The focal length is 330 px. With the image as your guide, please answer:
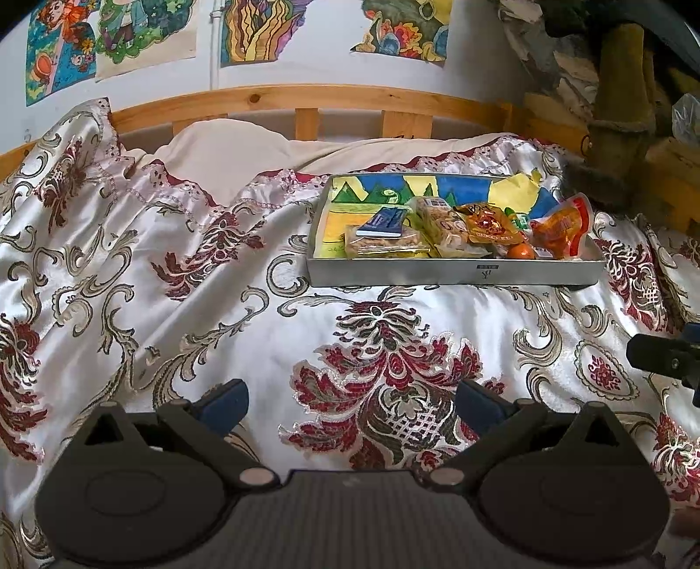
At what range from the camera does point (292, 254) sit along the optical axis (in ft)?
1.23

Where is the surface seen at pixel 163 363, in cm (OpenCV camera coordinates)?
(-13.9, 4.3, 20.7)

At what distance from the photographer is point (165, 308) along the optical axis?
255mm

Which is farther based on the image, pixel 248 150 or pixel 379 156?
pixel 379 156

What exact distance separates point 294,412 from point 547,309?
27.1 centimetres

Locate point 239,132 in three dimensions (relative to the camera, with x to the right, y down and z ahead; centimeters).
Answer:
(-21.1, -31.9, 51.8)

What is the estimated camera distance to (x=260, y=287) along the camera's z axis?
32.7 cm

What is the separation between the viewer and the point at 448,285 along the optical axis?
327mm

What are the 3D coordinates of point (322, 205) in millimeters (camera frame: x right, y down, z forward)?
(-43, -136, 433)

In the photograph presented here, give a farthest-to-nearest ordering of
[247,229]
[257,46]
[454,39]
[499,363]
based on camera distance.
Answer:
[454,39], [257,46], [247,229], [499,363]

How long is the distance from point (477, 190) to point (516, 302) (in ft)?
0.89

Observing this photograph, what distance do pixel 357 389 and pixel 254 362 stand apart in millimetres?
77

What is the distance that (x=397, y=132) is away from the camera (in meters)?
0.65

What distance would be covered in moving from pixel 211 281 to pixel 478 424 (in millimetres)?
248

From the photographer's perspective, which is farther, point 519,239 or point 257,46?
point 257,46

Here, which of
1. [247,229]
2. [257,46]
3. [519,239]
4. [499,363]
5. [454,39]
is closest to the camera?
[499,363]

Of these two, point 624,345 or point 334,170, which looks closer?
point 624,345

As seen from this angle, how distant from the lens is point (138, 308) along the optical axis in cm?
23.8

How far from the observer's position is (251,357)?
23.3 cm

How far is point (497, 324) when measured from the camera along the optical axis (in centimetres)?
28.3

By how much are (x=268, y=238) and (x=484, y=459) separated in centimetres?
34.6

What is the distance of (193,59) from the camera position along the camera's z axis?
0.49 meters
